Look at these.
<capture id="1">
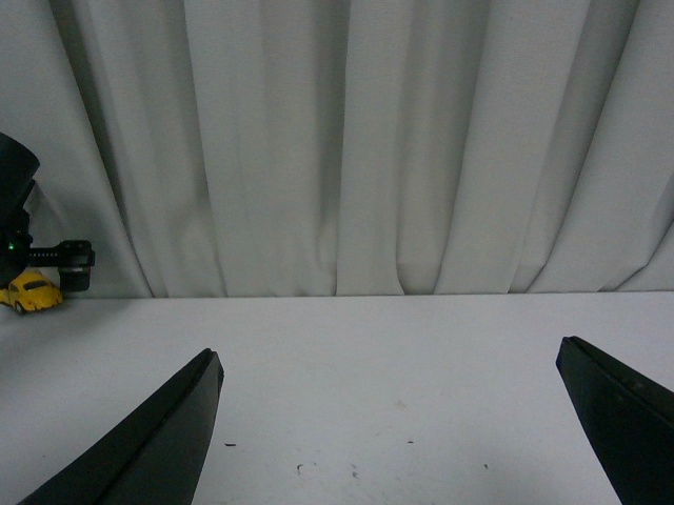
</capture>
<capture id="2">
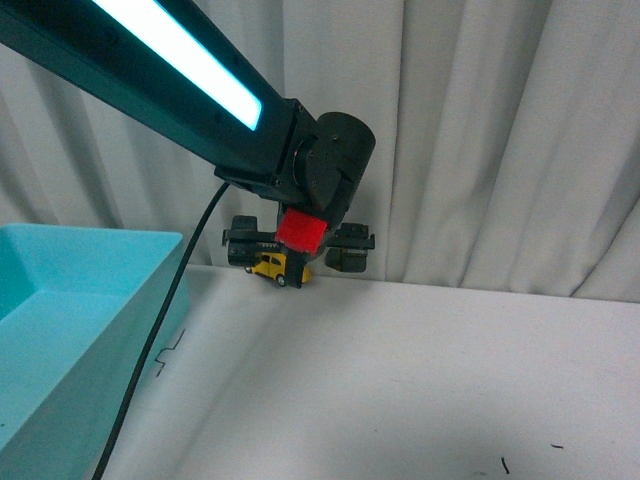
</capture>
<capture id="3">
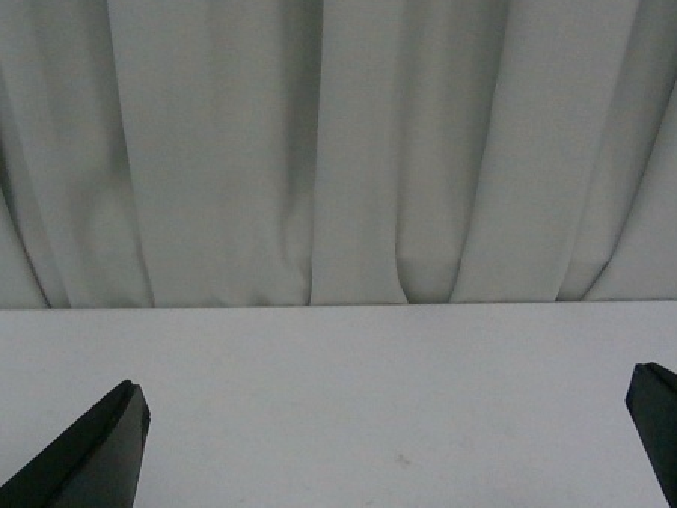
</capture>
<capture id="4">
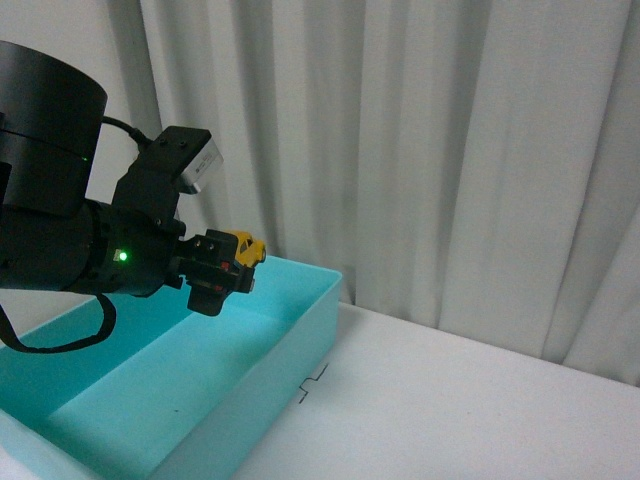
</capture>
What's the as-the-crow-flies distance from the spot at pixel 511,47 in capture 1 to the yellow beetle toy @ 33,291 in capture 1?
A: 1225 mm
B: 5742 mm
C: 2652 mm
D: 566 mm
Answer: D
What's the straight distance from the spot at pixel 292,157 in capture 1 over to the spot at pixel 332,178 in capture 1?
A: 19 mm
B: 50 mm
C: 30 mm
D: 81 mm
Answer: B
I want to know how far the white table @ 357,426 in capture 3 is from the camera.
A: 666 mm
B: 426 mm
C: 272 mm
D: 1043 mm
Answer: B
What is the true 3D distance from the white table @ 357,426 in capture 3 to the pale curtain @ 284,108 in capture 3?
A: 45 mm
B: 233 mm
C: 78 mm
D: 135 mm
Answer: B
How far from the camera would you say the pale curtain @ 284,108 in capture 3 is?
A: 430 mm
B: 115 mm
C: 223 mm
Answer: A
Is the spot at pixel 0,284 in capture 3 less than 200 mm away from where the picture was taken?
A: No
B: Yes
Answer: A
